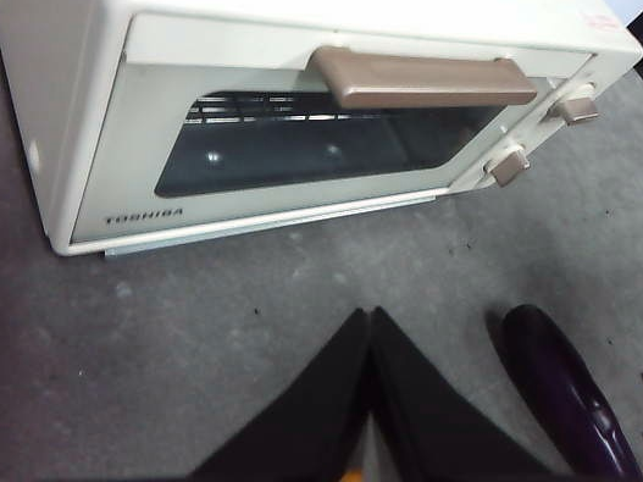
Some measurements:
Q1. In tool terms, how much left/right and up/down until the tool tip points at the beige handle at pixel (x=362, y=79) (centimetres)? Return JSON. Count right and up as positive.
A1. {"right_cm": 0, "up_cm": 3}

Q2. How far past the fingertips, in the pointing direction, is the beige handle at pixel (x=362, y=79) (centimetres)? Return JSON.
A2. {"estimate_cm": 13}

